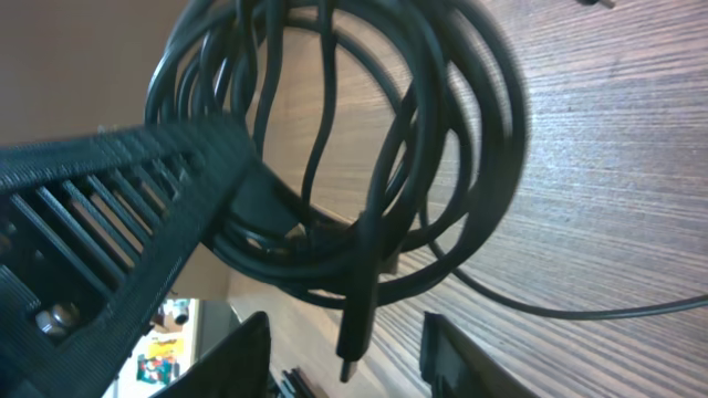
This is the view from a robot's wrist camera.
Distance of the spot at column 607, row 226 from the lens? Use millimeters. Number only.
183

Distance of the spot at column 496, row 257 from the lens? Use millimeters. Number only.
238

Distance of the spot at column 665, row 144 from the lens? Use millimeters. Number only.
165

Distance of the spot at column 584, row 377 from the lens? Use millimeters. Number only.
188

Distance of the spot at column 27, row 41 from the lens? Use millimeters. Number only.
589

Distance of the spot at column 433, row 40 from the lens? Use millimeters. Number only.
79

